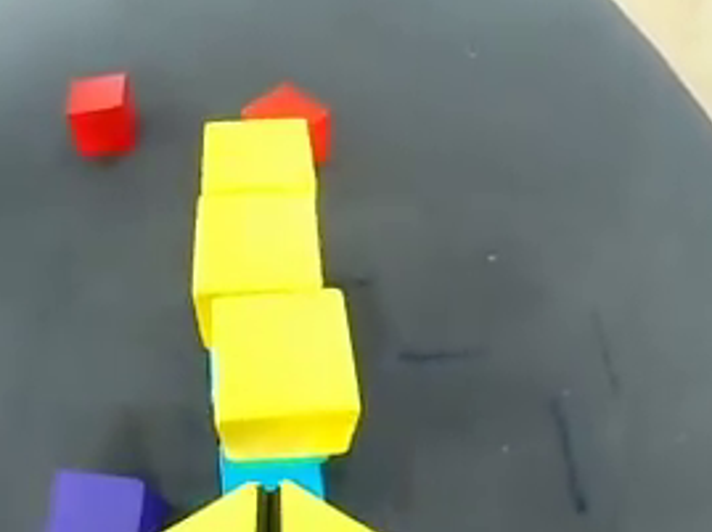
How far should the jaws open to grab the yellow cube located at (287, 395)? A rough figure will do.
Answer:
3cm.
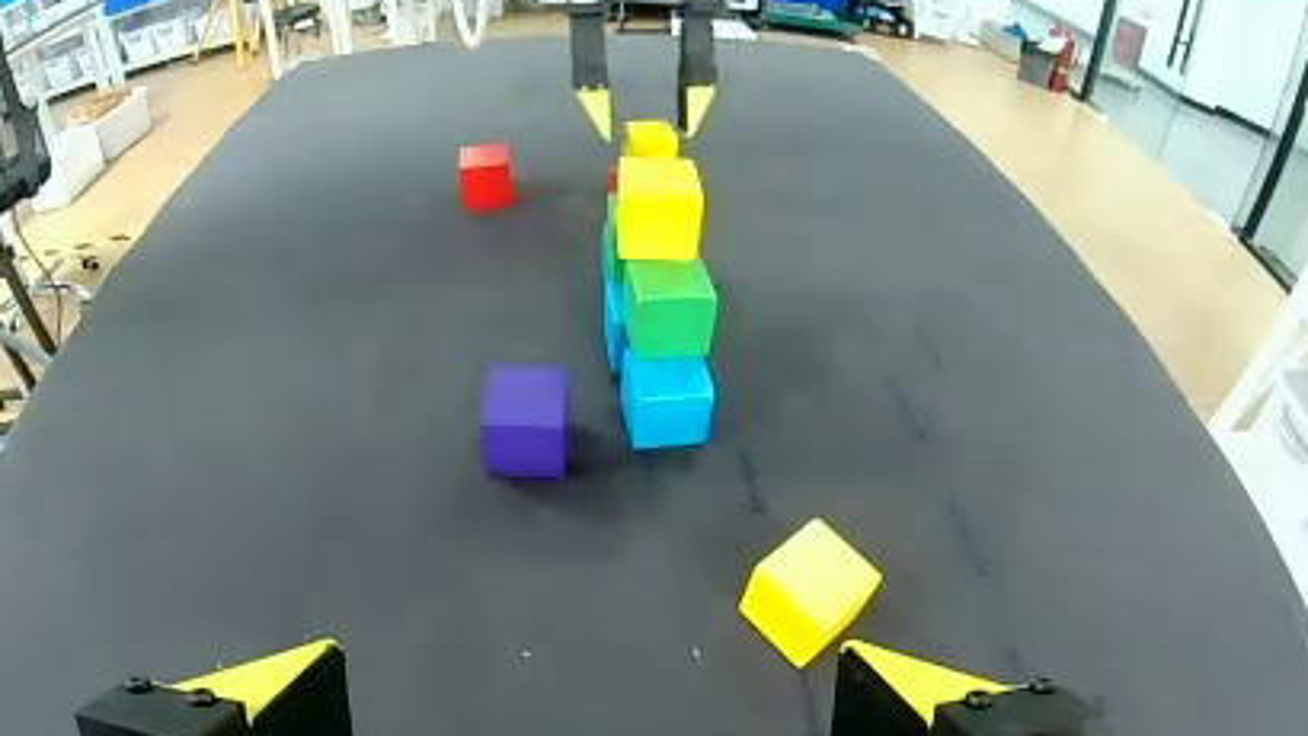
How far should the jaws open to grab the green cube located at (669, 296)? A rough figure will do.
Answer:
3cm.
